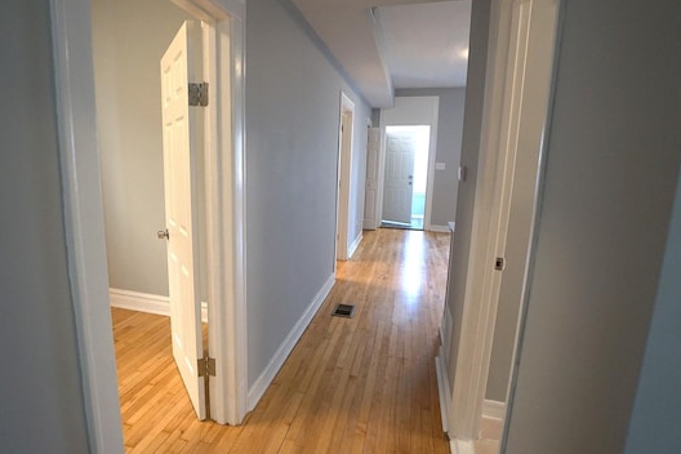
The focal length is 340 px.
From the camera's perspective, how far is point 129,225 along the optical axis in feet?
8.86

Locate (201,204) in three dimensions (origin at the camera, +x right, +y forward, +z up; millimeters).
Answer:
(-836, 1971, 137)

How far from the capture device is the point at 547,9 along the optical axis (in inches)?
56.1

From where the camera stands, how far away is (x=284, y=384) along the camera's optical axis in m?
2.09

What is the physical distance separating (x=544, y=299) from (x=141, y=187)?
2795mm

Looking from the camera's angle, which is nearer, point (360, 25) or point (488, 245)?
point (488, 245)

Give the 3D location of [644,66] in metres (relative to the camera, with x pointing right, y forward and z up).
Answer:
(0.41, 0.50, 0.22)

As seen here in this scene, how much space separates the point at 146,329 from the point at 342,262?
261cm

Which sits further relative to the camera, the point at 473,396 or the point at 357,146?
the point at 357,146

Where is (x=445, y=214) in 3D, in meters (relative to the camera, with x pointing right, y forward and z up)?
(1.99, 6.74, 0.25)

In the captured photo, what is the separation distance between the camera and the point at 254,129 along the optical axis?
164 centimetres

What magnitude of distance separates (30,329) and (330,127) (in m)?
2.86

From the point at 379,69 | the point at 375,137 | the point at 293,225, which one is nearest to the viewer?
the point at 293,225

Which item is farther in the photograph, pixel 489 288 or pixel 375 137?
pixel 375 137

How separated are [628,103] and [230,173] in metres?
1.31

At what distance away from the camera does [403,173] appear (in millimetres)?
7373

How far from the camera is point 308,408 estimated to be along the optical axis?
1.91 m

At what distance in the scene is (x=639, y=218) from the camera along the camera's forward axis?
0.49 meters

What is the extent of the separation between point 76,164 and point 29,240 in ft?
0.61

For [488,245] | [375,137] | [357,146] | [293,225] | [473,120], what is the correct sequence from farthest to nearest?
1. [375,137]
2. [357,146]
3. [293,225]
4. [473,120]
5. [488,245]

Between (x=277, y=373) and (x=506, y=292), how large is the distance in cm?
144

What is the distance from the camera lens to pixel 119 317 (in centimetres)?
269

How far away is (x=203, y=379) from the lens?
67.3 inches
